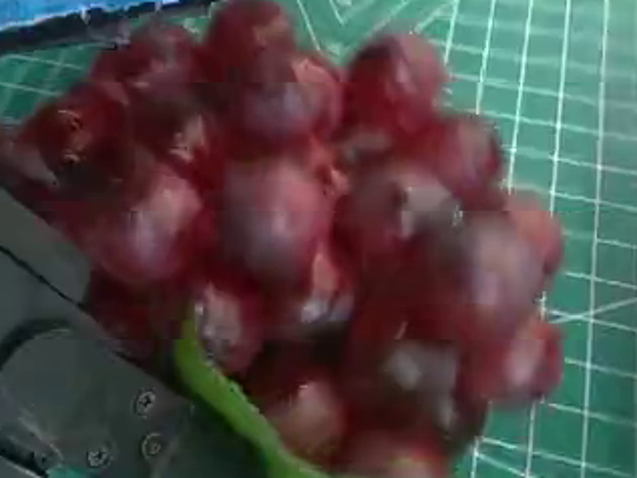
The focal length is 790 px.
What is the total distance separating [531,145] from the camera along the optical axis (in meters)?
0.190

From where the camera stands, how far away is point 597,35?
0.209 m

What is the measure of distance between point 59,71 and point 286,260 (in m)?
0.115

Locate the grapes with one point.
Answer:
(320,248)

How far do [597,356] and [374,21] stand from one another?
0.102 meters

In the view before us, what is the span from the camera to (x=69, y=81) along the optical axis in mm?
198

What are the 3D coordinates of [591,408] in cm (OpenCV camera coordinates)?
(5.2, 3.2, 15.9)

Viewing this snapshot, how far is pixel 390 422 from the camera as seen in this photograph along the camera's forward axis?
0.119 meters

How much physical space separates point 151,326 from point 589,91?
0.135 meters

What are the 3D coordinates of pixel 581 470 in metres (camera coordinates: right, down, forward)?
(0.048, 0.042, 0.153)

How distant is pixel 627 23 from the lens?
21.1 centimetres

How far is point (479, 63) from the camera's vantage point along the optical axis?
0.203 meters

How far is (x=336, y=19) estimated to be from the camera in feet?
0.690

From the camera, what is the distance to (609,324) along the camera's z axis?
0.168 metres
